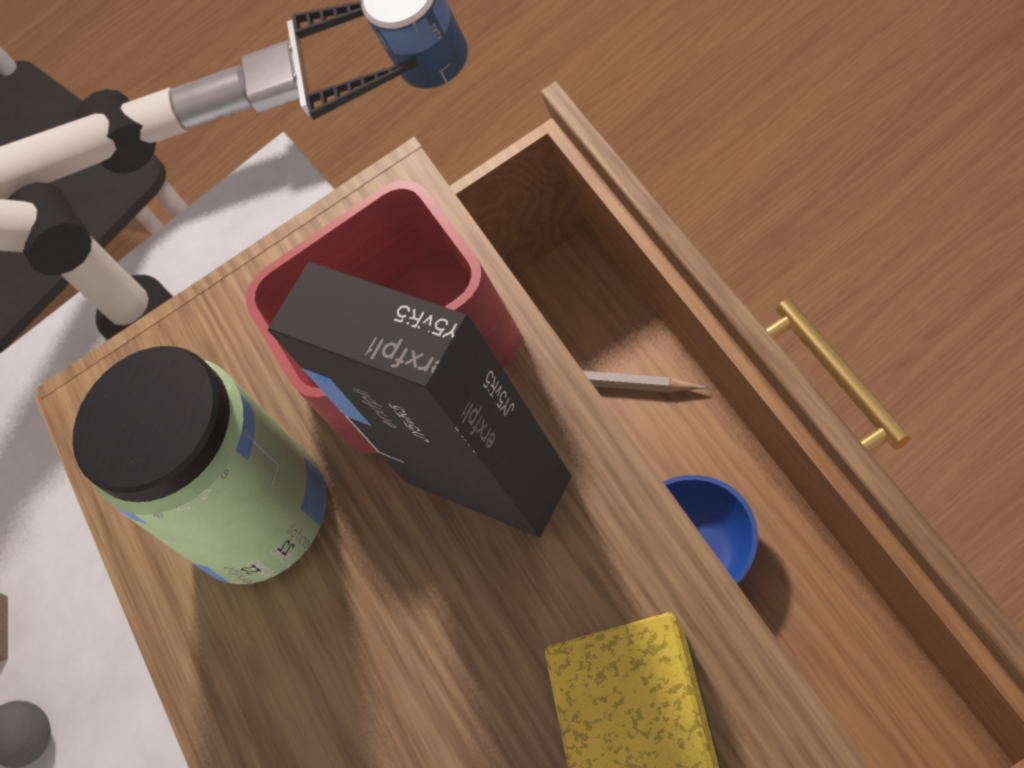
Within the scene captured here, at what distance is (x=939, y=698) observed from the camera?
0.741 m

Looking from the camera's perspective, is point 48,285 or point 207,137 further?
point 207,137

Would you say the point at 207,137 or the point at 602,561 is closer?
the point at 602,561

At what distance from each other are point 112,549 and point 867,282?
155.3 cm

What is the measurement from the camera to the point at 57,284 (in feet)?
6.442

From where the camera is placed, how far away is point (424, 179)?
2.696 ft

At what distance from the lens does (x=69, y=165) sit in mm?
1326

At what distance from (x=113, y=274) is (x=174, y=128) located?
16.3 centimetres

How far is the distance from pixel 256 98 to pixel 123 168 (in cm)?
15.9

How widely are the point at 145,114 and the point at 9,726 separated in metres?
0.589

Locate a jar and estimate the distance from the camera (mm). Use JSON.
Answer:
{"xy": [199, 465], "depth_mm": 633}

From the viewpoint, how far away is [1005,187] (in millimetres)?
2109

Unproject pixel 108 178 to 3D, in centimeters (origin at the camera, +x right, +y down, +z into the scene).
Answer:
(-58.0, -29.5, 201.6)

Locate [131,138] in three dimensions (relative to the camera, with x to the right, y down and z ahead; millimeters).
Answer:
(-375, -242, 1382)

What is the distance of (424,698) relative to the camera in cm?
67.4

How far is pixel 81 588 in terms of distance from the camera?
1.298 metres

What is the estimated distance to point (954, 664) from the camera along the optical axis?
0.695m

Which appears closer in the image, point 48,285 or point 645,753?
point 645,753
